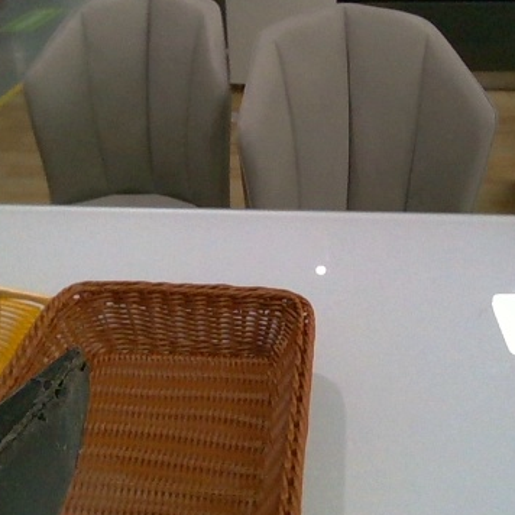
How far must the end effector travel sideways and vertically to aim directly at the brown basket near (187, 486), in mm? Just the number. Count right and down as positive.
-78, 308
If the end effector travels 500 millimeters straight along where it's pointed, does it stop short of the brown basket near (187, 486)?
No.
